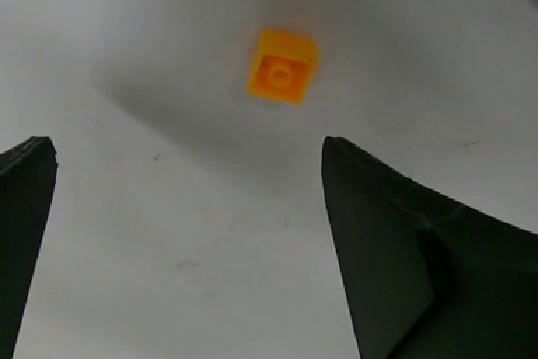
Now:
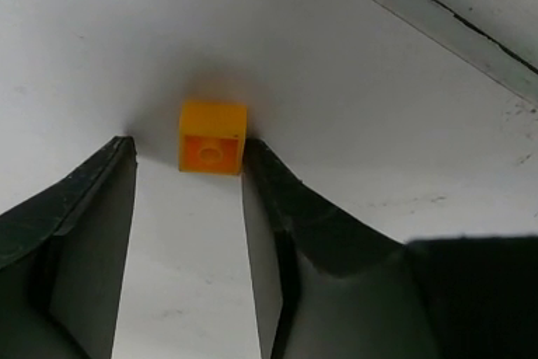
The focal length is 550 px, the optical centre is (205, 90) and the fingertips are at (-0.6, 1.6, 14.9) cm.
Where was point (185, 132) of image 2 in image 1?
[263, 52]
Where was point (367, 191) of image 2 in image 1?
[405, 132]
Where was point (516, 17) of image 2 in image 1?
out of view
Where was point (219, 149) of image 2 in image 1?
[290, 72]
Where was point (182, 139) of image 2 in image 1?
[258, 59]
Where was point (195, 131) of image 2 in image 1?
[272, 51]
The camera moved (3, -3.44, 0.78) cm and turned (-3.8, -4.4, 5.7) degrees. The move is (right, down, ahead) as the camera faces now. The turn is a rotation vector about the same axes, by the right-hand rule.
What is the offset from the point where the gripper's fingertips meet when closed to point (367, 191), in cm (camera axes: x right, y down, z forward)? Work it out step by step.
Same point in image 1: (405, 132)
Lens distortion: small
Without the rotation = (405, 132) rotated by (3.8, 4.4, -5.7) degrees = (455, 73)
Parallax in y = 73 − 191 = -118 px
Pixels from centre = 73 − 90 = -17 px
Depth = (focal length × move down − pixels from centre × move ahead) ÷ parallax = (550 × (-3.44) − (-17) × 0.78) ÷ (-118) = (-1892 − (-13.26)) ÷ (-118) = -1878.74 ÷ (-118) = 15.9 cm
Right of the camera = (x − centre x) × depth ÷ focal length = (367 − 205) × 15.9 ÷ 550 = 4.7 cm
Down from the camera = (y − centre y) × depth ÷ focal length = (191 − 90) × 15.9 ÷ 550 = 2.9 cm
Offset = (right, down, depth) − fingertips = (4.7, 2.9, 15.9) − (-0.6, 1.6, 14.9) = (5.3, 1.3, 1.0) cm
Between the fingers? no
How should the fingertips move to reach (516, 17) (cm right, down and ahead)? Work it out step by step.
Same point in image 1: out of view, so can't triangulate
Depth ≈ 13.3 cm
Right of the camera = (x − centre x) × depth ÷ focal length = (516 − 205) × 13.3 ÷ 550 = 7.5 cm
Down from the camera = (y − centre y) × depth ÷ focal length = (17 − 90) × 13.3 ÷ 550 = -1.8 cm
Offset = (right, down, depth) − fingertips = (7.5, -1.8, 13.3) − (-0.6, 1.6, 14.9) = (8.1, -3.4, -1.6) cm
Between the fingers? no
